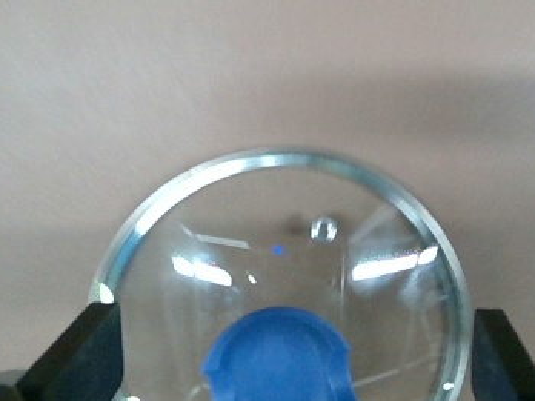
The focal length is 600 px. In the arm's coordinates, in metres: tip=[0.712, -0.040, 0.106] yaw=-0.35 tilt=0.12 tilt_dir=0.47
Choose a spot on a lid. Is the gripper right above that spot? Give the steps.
Lid: pixel (288, 288)
Where the gripper would land: (294, 254)
Error right in the picture ≈ -0.003 m
Error up in the picture ≈ -0.016 m
Picture right, in the arm's axes = (cos(yaw), sin(yaw)) = (cos(-0.35), sin(-0.35)) = (0.939, -0.343)
Picture up, in the arm's axes = (-sin(yaw), cos(yaw)) = (0.343, 0.939)
Move = error right · picture right + error up · picture up = -0.003 · (0.939, -0.343) + (-0.016) · (0.343, 0.939) = (-0.008, -0.014) m
Goal = tip + move = (0.712, -0.040) + (-0.008, -0.014) = (0.704, -0.054) m
Distance to move = √((-0.008)² + (-0.014)²) = 0.016 m
Lined up (within 0.02 m)? 0.016 < 0.02, so yes
